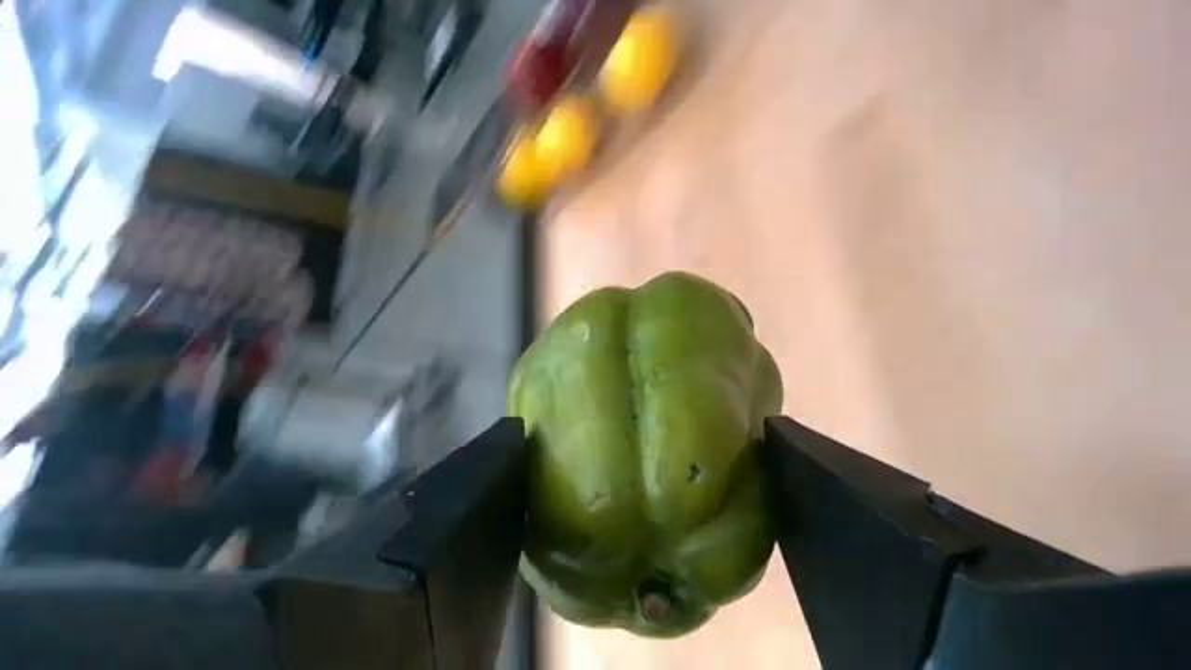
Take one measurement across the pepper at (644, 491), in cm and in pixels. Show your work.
True size ≈ 6.2 cm
Edge pixels: (644, 285), (644, 635)
Size in the image = 635 - 285 = 350 px
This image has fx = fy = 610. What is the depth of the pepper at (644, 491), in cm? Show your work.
Depth = focal length * true size / size in the image = 610 * 6.2 / 350 = 10.8 cm
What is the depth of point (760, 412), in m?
0.105
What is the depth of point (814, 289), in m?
0.334
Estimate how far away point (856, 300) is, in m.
0.310
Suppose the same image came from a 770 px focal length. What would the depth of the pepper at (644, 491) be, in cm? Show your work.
Depth = focal length * true size / size in the image = 770 * 6.2 / 350 = 13.6 cm
